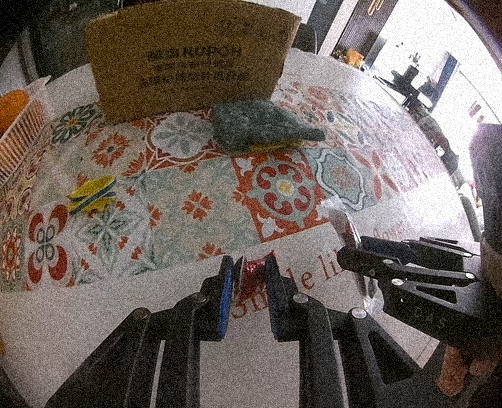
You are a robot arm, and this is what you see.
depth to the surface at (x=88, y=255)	130 mm
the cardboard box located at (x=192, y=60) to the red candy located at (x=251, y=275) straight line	219 mm
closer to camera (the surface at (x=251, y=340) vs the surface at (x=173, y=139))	The surface at (x=251, y=340)
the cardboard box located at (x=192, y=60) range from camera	154 mm
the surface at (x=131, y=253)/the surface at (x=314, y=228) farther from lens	The surface at (x=314, y=228)
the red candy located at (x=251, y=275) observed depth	125 mm
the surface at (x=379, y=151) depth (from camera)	292 mm
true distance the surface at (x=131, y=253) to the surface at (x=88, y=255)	48 mm
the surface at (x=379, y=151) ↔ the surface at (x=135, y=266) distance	410 mm
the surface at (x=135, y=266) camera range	139 mm
